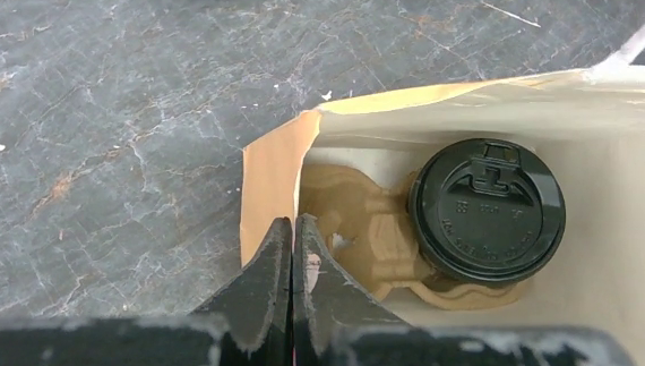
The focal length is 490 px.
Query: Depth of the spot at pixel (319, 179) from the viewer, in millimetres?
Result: Maybe 352 millimetres.
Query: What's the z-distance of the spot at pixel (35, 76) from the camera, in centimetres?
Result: 38.3 centimetres.
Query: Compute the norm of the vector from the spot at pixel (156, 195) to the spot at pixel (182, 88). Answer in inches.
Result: That's roughly 3.8 inches.
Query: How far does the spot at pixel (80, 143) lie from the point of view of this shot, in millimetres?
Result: Looks like 376 millimetres.
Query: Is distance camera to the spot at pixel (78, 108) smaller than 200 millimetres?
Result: no
